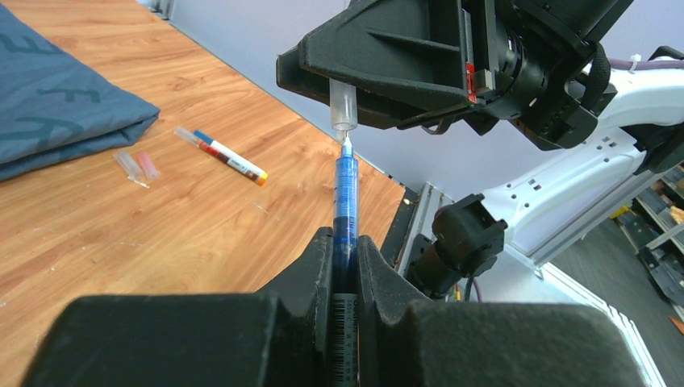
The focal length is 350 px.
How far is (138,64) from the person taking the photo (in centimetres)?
56.4

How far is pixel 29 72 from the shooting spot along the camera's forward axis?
1.288ft

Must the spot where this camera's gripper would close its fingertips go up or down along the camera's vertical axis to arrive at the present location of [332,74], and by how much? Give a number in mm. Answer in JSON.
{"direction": "up", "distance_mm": 65}

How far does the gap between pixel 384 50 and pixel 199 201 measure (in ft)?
1.14

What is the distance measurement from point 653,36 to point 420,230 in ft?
1.55

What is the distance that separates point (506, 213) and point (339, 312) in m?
0.38

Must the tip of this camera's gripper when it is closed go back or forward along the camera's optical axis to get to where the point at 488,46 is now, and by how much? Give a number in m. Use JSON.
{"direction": "forward", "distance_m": 0.021}

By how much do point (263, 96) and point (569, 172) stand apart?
21.60 inches

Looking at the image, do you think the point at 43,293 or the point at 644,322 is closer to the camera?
the point at 43,293

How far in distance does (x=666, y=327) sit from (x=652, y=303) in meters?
0.30

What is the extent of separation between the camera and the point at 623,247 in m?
4.23

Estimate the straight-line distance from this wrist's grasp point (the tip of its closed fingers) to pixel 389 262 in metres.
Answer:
0.40

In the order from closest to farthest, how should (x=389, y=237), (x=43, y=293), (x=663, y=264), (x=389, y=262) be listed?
(x=43, y=293) < (x=389, y=262) < (x=389, y=237) < (x=663, y=264)

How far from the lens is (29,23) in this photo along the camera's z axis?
50.2 cm

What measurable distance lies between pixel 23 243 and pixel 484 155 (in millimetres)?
723

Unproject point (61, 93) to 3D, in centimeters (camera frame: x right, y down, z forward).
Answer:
(-32.0, -11.5, 38.4)

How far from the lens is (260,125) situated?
619mm

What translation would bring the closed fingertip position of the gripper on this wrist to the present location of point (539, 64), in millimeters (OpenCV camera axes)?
(133, -110, 90)

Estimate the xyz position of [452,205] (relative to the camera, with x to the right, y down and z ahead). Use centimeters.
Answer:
(13.6, 1.2, 45.3)

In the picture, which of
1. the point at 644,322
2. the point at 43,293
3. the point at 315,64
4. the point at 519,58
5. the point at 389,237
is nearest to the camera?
the point at 315,64

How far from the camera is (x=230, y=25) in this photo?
773 millimetres

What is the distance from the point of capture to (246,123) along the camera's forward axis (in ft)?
1.96

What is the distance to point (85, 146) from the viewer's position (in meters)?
0.38

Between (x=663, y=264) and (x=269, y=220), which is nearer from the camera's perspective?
(x=269, y=220)

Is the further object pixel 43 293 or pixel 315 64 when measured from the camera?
pixel 43 293

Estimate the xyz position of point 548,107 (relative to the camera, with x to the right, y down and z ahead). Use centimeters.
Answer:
(15.0, -6.7, 25.8)

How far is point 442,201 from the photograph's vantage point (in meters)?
0.77
